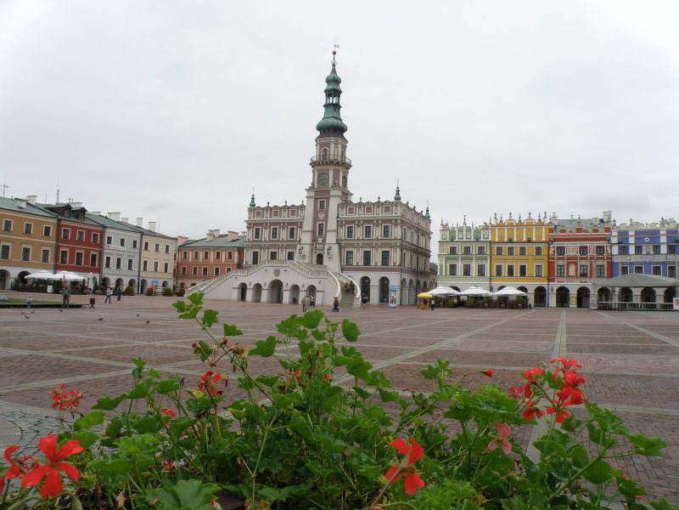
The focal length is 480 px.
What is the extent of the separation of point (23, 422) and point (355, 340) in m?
4.40

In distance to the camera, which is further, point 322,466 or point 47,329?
point 47,329

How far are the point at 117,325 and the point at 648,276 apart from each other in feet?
152

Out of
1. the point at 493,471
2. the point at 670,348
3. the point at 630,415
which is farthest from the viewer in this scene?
the point at 670,348

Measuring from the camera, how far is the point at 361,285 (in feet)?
195

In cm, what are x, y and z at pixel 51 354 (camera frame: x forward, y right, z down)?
(995, -596, 206)

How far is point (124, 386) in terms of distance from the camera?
7031mm

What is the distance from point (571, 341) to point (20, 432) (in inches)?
601

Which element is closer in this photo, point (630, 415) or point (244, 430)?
point (244, 430)

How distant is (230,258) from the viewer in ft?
243

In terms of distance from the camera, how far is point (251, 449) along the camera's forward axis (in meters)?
2.43

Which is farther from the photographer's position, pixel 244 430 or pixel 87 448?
pixel 244 430

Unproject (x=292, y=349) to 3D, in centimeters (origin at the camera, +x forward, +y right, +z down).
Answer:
(1145, -112, 225)

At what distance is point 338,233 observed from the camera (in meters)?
60.1

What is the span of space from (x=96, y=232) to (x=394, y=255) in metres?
36.5

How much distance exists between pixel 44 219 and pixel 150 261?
51.0 feet

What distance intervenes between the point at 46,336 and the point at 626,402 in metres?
13.8

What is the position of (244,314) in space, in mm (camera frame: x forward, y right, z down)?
(29266, -5759, 3590)

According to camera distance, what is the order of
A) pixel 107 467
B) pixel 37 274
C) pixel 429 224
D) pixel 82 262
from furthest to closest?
pixel 429 224, pixel 82 262, pixel 37 274, pixel 107 467

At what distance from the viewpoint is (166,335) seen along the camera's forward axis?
48.6 ft

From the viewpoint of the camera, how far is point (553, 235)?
60781mm

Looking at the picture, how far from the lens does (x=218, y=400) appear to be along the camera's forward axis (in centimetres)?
260

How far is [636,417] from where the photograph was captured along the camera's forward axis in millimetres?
6000
